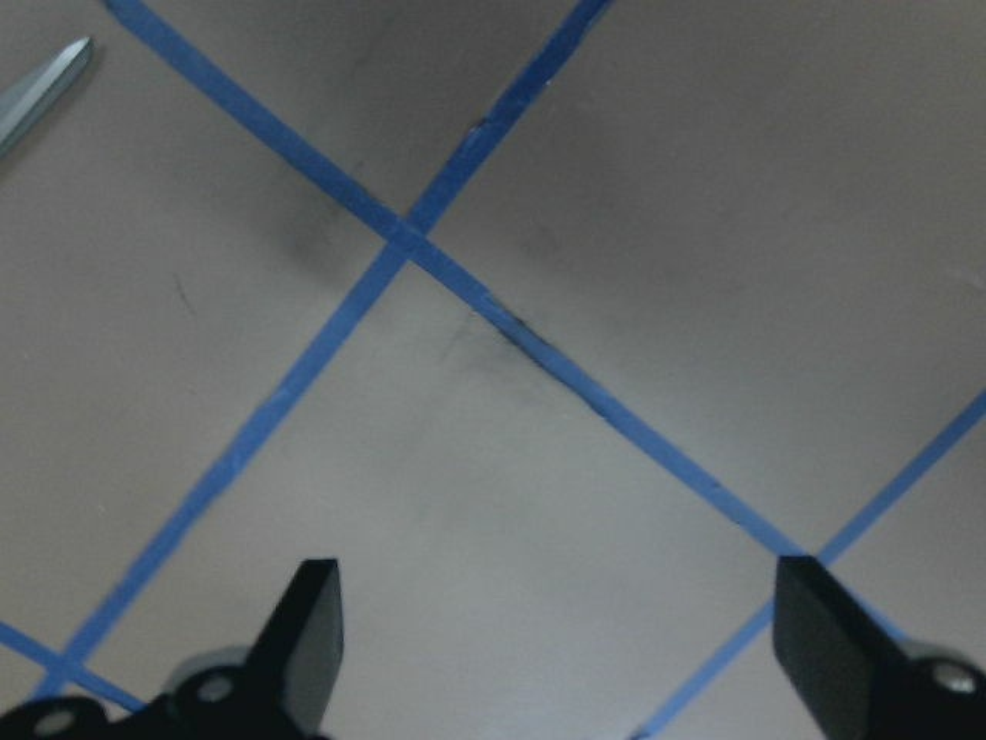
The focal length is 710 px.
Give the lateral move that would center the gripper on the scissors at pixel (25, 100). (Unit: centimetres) Roughly 16.9 centimetres left.
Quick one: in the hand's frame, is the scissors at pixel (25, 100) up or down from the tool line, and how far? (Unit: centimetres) It's 13.9 centimetres up in the gripper's frame.
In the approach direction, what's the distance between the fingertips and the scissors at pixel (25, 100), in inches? About 3.5 inches.
